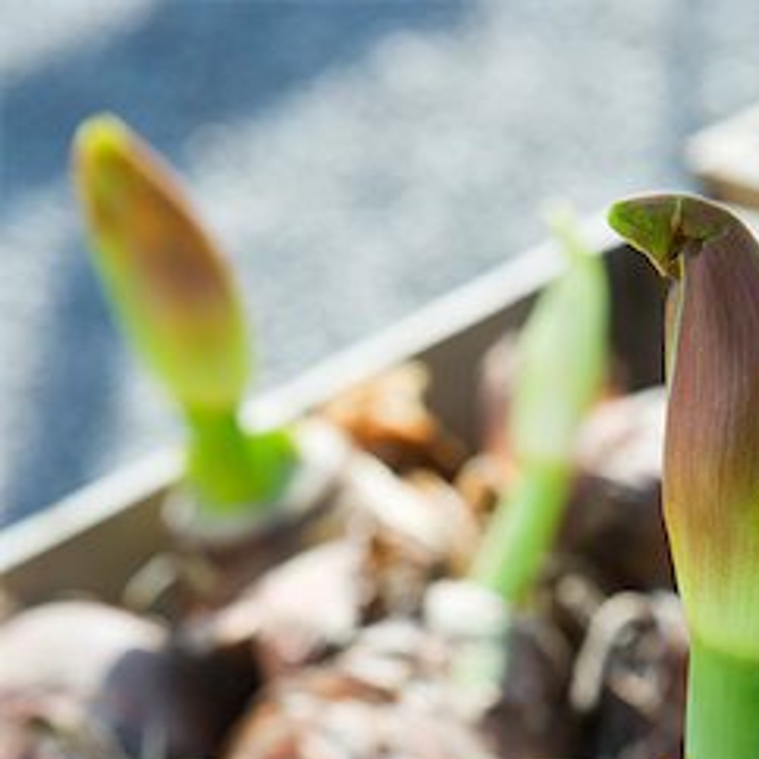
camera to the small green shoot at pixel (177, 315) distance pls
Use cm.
around 88.6 cm
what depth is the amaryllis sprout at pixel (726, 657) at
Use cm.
around 57.7 cm
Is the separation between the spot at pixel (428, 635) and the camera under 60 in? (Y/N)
Y
